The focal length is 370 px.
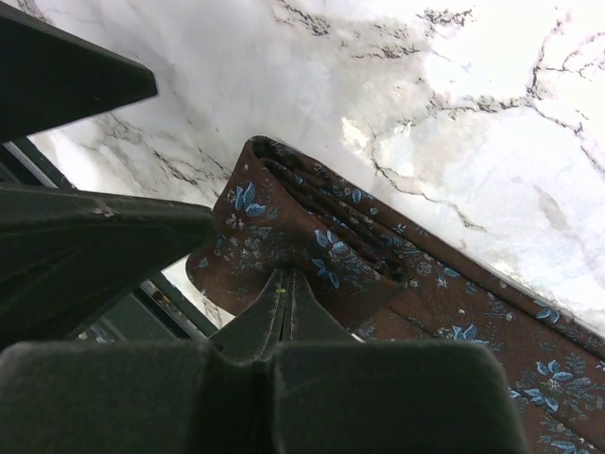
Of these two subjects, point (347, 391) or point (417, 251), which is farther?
point (417, 251)

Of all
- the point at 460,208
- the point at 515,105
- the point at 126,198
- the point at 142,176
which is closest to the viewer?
the point at 126,198

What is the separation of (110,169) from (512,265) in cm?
21.8

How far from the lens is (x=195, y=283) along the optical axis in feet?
0.509

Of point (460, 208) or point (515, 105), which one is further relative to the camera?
point (460, 208)

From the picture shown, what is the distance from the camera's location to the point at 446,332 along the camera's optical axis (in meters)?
0.164

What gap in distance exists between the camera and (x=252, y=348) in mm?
74

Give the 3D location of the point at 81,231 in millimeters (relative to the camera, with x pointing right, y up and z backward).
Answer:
(-53, -1, -87)

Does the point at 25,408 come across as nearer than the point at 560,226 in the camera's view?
Yes

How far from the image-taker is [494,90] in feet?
0.435

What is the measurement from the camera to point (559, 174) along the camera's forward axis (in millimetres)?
135

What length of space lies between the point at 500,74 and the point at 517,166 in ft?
0.113

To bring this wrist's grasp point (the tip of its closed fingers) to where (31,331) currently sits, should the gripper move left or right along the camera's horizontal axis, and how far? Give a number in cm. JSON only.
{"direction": "left", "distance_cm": 6.9}

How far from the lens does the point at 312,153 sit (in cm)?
16.7

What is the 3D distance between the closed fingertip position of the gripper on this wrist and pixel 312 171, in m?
0.048

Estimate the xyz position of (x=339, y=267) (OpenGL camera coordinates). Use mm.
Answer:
(13, -14, -134)

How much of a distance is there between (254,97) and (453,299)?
0.408 feet

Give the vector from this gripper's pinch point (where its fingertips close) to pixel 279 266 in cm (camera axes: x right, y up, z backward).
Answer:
(-0.4, 0.5, 0.7)

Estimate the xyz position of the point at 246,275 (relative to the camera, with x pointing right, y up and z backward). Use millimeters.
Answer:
(-23, -18, -147)

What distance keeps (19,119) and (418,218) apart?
0.545 ft

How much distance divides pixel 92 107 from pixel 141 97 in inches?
0.78

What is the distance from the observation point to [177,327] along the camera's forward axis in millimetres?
261

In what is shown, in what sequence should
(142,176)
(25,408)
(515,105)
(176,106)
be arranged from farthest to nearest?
(142,176) > (176,106) > (515,105) > (25,408)

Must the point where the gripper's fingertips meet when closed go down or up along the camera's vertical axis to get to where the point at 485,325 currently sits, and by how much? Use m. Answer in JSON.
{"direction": "down", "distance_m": 0.022}

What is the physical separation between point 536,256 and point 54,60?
0.199 metres

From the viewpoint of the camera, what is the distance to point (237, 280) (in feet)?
0.488

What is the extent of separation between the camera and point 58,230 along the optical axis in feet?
0.271
